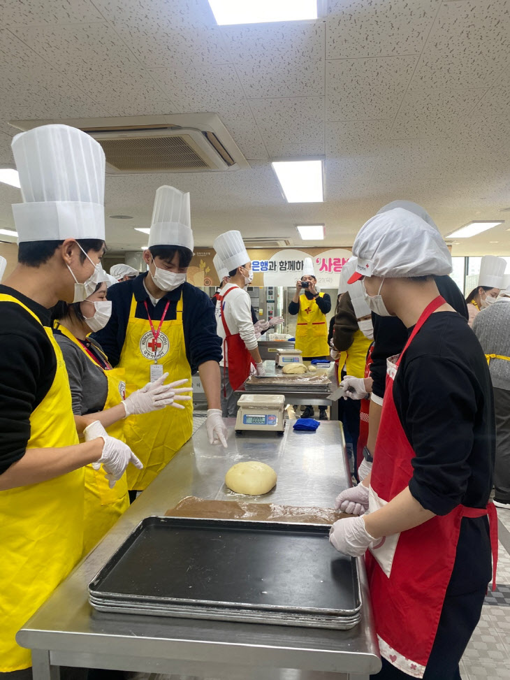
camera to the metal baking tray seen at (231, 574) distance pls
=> It's 122 centimeters away.
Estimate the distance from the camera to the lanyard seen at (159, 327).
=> About 224 centimeters.
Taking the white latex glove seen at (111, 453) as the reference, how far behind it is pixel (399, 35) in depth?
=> 52 centimeters.
